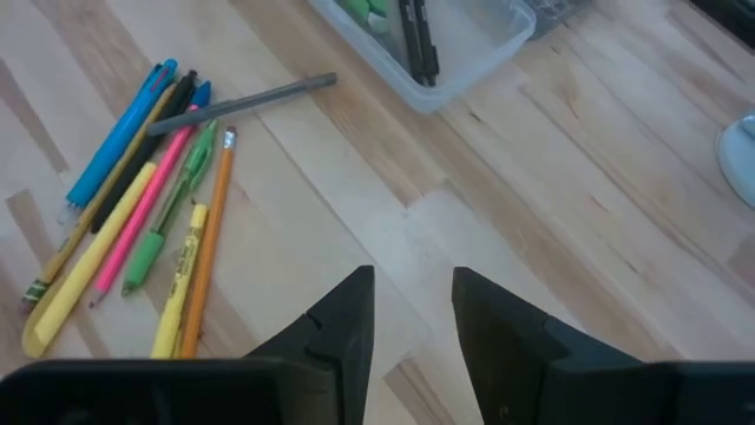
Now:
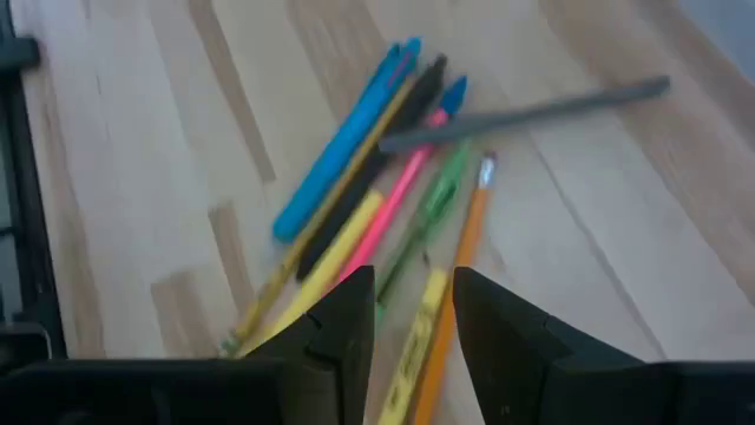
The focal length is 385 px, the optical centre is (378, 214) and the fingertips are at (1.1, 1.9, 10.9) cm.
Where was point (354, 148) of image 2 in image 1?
[130, 137]
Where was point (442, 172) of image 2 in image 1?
[198, 144]
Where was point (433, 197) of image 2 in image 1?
[191, 159]
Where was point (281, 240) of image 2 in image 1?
[75, 204]
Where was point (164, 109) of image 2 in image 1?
out of view
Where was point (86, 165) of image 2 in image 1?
out of view
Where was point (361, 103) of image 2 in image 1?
[134, 104]
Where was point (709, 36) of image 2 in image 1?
[355, 47]
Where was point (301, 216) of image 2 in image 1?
[90, 185]
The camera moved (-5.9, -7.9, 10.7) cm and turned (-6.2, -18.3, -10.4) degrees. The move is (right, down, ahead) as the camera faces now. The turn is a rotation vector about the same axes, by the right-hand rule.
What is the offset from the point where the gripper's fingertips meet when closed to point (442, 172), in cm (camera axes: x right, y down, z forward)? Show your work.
Match in image 1: (198, 144)
Lens distortion: small
With the camera's turn undone = (198, 144) rotated by (6.2, 18.3, 10.4) degrees = (347, 89)
Shift in x = 347 - 442 = -95 px
Pixels from centre = 347 - 378 = -31 px
Depth = (focal length * move right - pixels from centre * move ahead) / shift = (385 * (-5.9) - (-31) * 10.7) / (-95) = (-2271.5 - (-331.7)) / (-95) = -1939.8 / (-95) = 20.4 cm
Right of the camera = (x - centre x) * depth / focal length = (442 - 378) * 20.4 / 385 = 3.4 cm
Down from the camera = (y - centre y) * depth / focal length = (172 - 214) * 20.4 / 385 = -2.2 cm
Offset = (right, down, depth) - fingertips = (3.4, -2.2, 20.4) - (1.1, 1.9, 10.9) = (2.3, -4.1, 9.5) cm
Between the fingers? no
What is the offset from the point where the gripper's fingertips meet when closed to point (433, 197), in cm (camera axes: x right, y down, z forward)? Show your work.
Match in image 1: (191, 159)
Lens distortion: small
With the camera's turn undone = (191, 159) rotated by (6.2, 18.3, 10.4) degrees = (339, 102)
Shift in y = 102 - 197 = -95 px
Pixels from centre = 102 - 214 = -112 px
Depth = (focal length * move down - pixels from centre * move ahead) / shift = (385 * (-7.9) - (-112) * 10.7) / (-95) = (-3041.5 - (-1198.4)) / (-95) = -1843.1 / (-95) = 19.4 cm
Right of the camera = (x - centre x) * depth / focal length = (433 - 378) * 19.4 / 385 = 2.8 cm
Down from the camera = (y - centre y) * depth / focal length = (197 - 214) * 19.4 / 385 = -0.9 cm
Offset = (right, down, depth) - fingertips = (2.8, -0.9, 19.4) - (1.1, 1.9, 10.9) = (1.7, -2.8, 8.5) cm
Between the fingers? no
